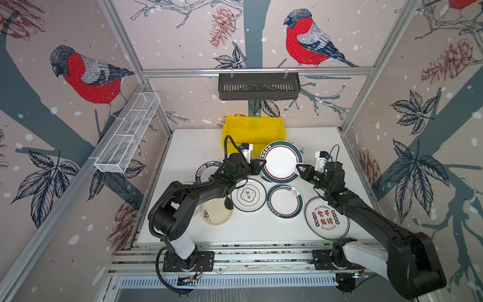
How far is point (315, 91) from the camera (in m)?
1.092
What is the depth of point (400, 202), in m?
0.806
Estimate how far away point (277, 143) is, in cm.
86.2
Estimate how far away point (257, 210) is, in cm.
87.1
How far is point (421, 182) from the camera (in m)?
0.697
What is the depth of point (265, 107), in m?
1.178
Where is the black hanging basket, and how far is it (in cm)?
(251, 86), 109.7 cm
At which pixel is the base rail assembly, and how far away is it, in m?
(236, 267), 0.731 m
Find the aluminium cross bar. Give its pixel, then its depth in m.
(344, 70), 0.953 m
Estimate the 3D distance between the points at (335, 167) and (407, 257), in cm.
30.6
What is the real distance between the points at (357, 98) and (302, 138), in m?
0.396
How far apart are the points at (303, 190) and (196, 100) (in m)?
0.813
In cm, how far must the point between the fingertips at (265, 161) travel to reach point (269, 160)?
1.9
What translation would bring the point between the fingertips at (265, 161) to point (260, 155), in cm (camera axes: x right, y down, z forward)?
-2.2, -3.0, -0.7
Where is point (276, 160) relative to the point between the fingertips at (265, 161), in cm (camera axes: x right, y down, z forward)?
5.4, -0.7, 0.3
